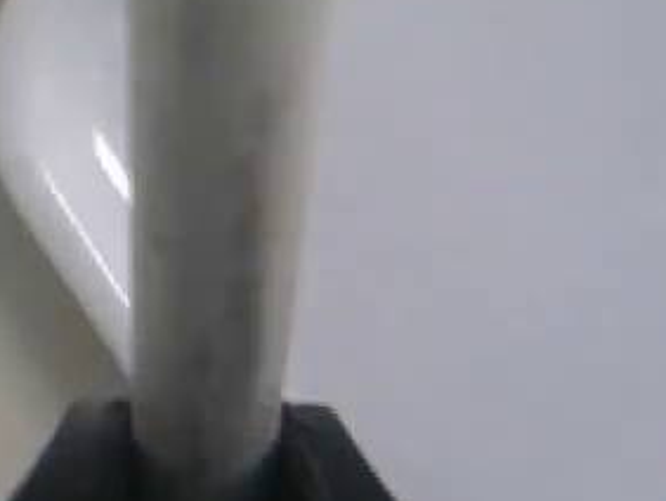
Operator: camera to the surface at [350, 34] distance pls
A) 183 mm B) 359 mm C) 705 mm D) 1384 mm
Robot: A
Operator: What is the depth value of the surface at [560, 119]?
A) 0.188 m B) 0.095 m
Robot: A
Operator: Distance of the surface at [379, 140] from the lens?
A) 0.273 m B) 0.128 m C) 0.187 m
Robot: C
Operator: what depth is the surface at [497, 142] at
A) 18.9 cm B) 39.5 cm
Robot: A
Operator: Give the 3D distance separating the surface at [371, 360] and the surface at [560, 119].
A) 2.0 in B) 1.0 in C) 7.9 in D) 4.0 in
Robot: A
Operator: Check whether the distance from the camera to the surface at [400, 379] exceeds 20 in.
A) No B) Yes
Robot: A
